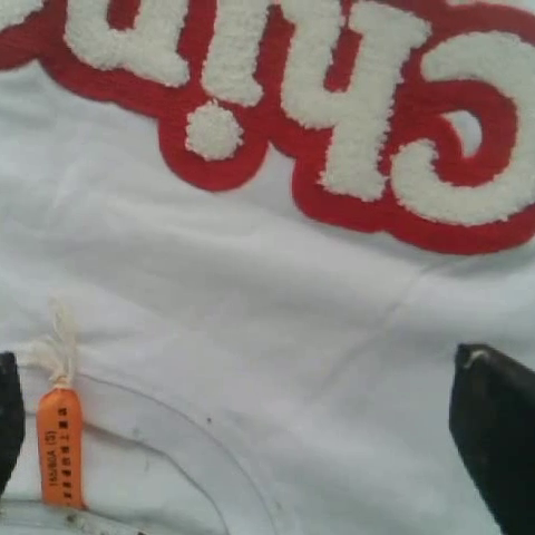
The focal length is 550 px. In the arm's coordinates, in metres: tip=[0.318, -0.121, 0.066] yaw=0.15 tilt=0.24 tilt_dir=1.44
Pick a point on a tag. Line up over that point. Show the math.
Tag: pixel (61, 446)
Spot straight below the gripper: (219, 305)
Gap right in the image ≈ -0.053 m
Gap up in the image ≈ -0.043 m
Image right, in the arm's axes = (cos(yaw), sin(yaw)) = (cos(0.15), sin(0.15)) = (0.989, 0.149)
Image up, in the arm's axes = (-sin(yaw), cos(yaw)) = (-0.149, 0.989)
Move = gap right × image right + gap up × image up = -0.053 × (0.989, 0.149) + (-0.043) × (-0.149, 0.989) = (-0.046, -0.050) m
New position = tip + move = (0.318, -0.121) + (-0.046, -0.050) = (0.272, -0.171) m
Distance to move = √((-0.046)² + (-0.050)²) = 0.068 m
Lined up already (within 0.02 m)? 0.068 ≥ 0.02, so no
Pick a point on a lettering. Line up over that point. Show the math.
Lettering: pixel (343, 100)
Spot straight below the gripper: (219, 305)
Gap right in the image ≈ 0.043 m
Gap up in the image ≈ 0.071 m
Image right, in the arm's axes = (cos(yaw), sin(yaw)) = (cos(0.15), sin(0.15)) = (0.989, 0.149)
Image up, in the arm's axes = (-sin(yaw), cos(yaw)) = (-0.149, 0.989)
Move = gap right × image right + gap up × image up = 0.043 × (0.989, 0.149) + 0.071 × (-0.149, 0.989) = (0.032, 0.077) m
New position = tip + move = (0.318, -0.121) + (0.032, 0.077) = (0.350, -0.044) m
Distance to move = √(0.032² + 0.077²) = 0.083 m
Lined up already (within 0.02 m)? 0.083 ≥ 0.02, so no
